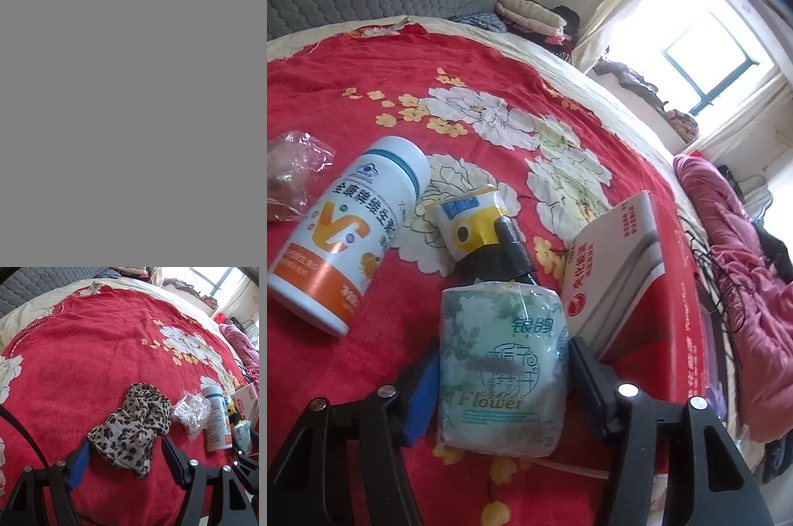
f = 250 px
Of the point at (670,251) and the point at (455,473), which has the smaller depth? The nearer one is the point at (455,473).
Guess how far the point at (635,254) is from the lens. Estimated at 137 mm.
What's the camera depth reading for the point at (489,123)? 262 mm from the camera.
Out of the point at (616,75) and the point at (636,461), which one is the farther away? The point at (616,75) is the farther one.
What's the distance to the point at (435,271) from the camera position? It's 137 mm away.
